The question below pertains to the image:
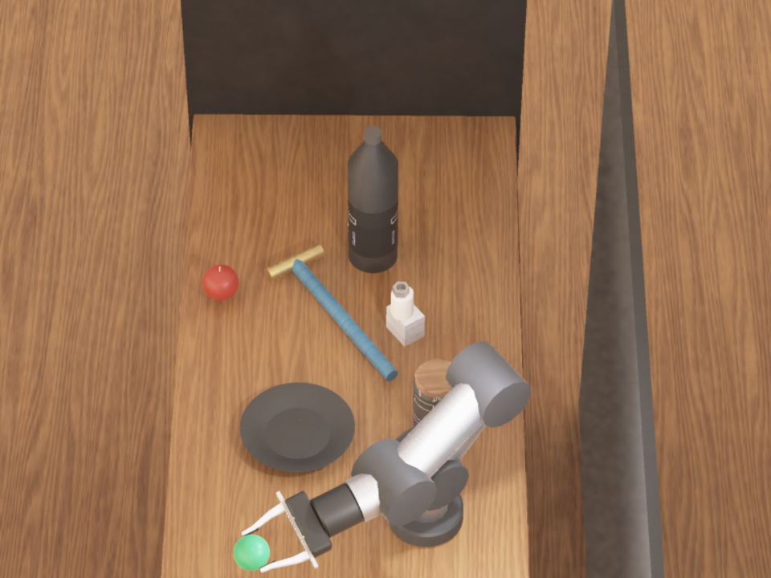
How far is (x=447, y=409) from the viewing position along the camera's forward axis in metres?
4.614

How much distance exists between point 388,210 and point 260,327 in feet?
0.992

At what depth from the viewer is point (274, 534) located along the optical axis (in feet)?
15.723

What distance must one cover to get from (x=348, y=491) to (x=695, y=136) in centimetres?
228.9

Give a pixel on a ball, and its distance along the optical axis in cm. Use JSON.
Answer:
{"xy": [251, 552], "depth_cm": 454.1}

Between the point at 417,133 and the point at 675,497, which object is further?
the point at 675,497

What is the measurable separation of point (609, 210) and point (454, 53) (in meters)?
0.404

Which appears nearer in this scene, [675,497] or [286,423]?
[286,423]

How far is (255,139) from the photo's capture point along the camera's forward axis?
539.8cm

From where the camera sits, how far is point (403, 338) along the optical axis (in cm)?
504.9

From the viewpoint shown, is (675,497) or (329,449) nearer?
(329,449)

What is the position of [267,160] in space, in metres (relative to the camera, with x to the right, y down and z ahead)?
(-0.218, -0.237, 5.362)

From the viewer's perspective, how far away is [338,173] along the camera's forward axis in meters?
5.339

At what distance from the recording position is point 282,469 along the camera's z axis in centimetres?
485.5

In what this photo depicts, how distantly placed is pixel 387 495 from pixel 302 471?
0.327 meters

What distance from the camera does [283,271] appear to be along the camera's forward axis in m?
5.155

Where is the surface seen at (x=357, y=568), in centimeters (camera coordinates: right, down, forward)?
(-4.5, 45.6, 474.6)

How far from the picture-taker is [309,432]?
493.0 centimetres

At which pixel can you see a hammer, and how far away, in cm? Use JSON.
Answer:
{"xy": [330, 304], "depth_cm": 509.5}
